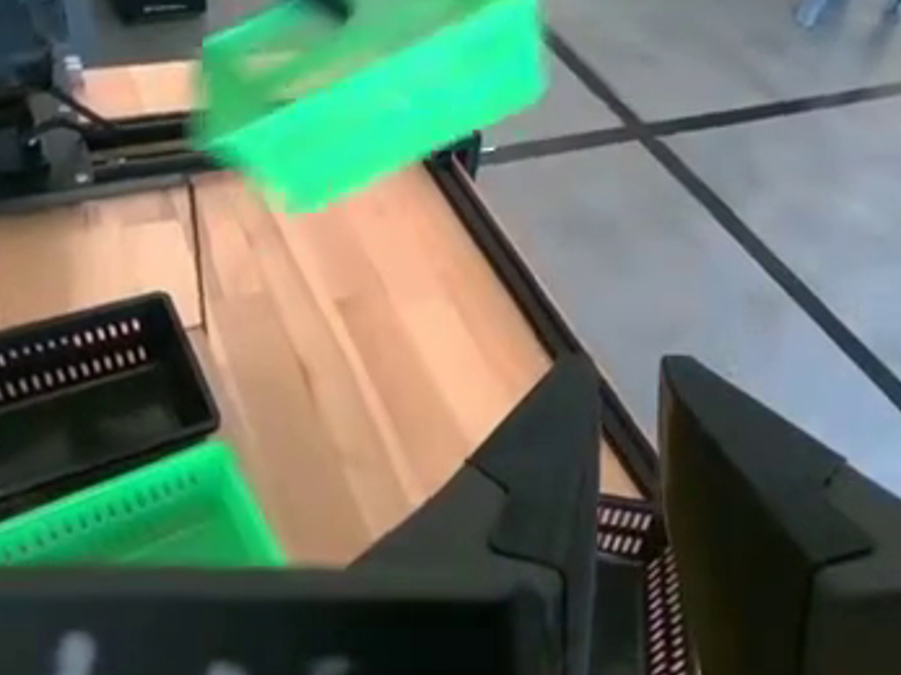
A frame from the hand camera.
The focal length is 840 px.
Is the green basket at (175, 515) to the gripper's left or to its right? left
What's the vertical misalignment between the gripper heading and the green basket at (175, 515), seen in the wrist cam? down by 24.4 cm
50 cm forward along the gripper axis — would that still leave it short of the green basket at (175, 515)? no
